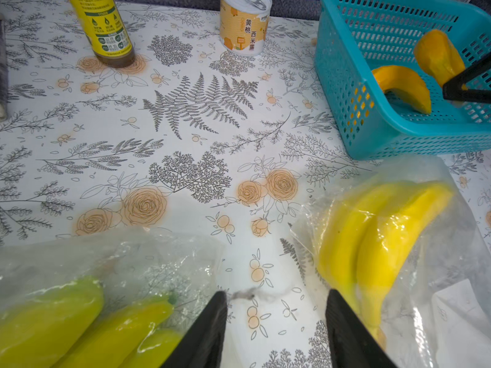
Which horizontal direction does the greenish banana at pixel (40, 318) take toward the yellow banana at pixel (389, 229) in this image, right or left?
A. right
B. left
A

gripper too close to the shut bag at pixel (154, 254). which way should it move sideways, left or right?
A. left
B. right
B

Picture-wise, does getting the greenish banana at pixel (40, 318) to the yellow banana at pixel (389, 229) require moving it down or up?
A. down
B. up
B

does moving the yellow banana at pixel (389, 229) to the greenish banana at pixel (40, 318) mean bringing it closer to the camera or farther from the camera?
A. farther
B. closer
B

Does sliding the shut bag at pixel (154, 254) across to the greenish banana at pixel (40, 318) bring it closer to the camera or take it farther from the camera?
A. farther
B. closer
B

